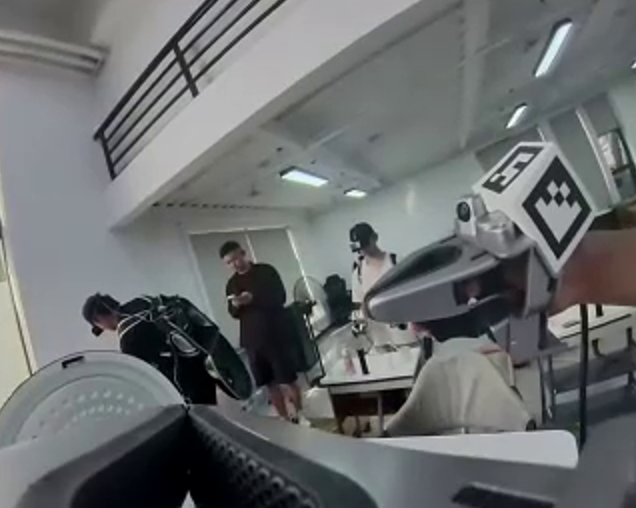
### What's the depth of the spot at pixel (73, 341) in this frame? Roughly is fine. Reply in plain English.
Approximately 2.0 meters.

### Of the spot at pixel (429, 59) and the spot at pixel (375, 181), which one is farther from the camera? Reply in plain English.
The spot at pixel (375, 181).

### How far is the spot at pixel (123, 365) from where the picture was taken? Roughly is fine. Reply in plain English.
The spot at pixel (123, 365) sits about 0.3 meters away.

